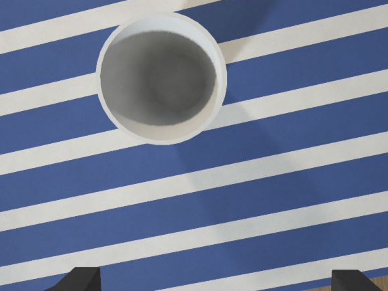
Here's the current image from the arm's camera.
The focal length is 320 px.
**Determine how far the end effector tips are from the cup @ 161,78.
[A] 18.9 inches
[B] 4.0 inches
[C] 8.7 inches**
C

